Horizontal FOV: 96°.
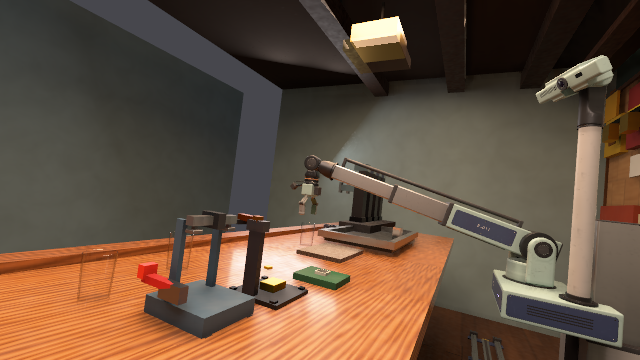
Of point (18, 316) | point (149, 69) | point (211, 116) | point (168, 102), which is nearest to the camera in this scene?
point (18, 316)

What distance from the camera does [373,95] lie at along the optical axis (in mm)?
4308

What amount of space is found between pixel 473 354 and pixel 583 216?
85.28 inches

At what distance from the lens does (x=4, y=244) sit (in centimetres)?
326.3

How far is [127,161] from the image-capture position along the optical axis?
4368 millimetres

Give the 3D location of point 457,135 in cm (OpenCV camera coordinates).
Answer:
(178.9, -57.9, 374.0)

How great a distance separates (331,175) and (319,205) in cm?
333.1

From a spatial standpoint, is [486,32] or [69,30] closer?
[486,32]

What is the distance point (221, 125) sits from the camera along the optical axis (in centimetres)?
595.1

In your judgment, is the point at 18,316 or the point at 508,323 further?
the point at 508,323

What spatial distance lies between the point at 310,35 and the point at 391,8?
0.972 meters

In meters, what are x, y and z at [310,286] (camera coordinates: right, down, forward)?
(-0.030, 0.341, 0.921)

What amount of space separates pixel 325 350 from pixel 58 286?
672 mm

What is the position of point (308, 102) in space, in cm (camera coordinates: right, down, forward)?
(-19.2, -129.7, 481.1)

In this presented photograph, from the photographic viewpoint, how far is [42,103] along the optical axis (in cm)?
345.5

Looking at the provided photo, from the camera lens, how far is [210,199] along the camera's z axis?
19.188 feet

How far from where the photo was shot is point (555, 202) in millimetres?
3224

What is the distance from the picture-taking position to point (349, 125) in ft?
14.557

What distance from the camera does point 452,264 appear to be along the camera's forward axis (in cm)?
362.5

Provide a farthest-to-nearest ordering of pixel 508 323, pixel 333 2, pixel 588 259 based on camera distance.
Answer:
pixel 508 323 → pixel 333 2 → pixel 588 259

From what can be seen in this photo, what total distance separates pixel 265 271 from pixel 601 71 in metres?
1.165

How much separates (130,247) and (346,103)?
390.7 centimetres

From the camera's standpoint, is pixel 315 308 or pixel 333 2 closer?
pixel 315 308
